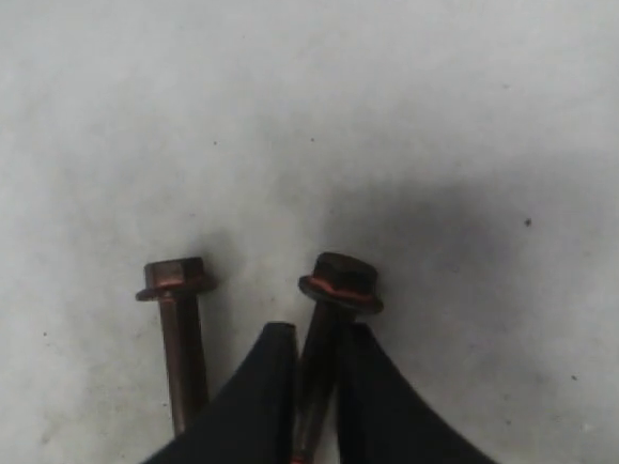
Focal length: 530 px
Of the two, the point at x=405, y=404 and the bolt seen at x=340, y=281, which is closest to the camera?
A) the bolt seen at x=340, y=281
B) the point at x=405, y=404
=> B
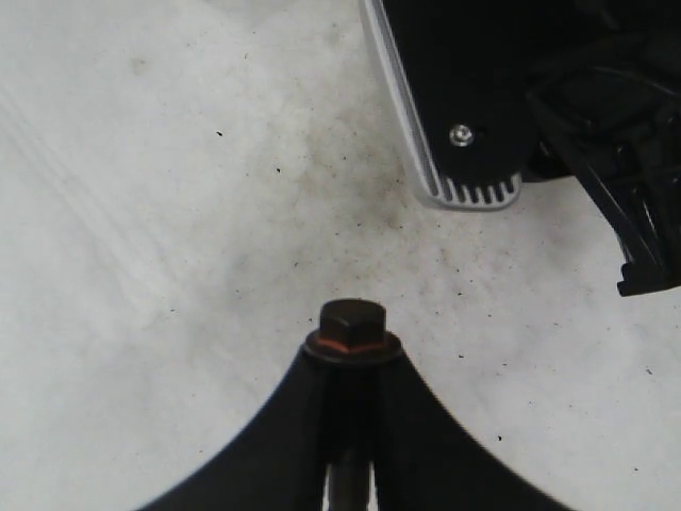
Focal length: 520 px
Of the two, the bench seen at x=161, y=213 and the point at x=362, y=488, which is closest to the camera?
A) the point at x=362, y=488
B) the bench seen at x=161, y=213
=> A
